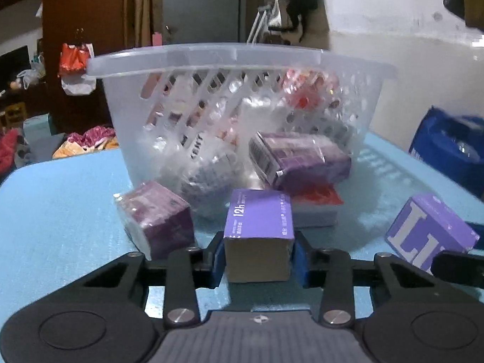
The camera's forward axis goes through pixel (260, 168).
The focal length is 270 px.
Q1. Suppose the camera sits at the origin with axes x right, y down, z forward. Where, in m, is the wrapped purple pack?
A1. (0.031, -0.015, 0.179)

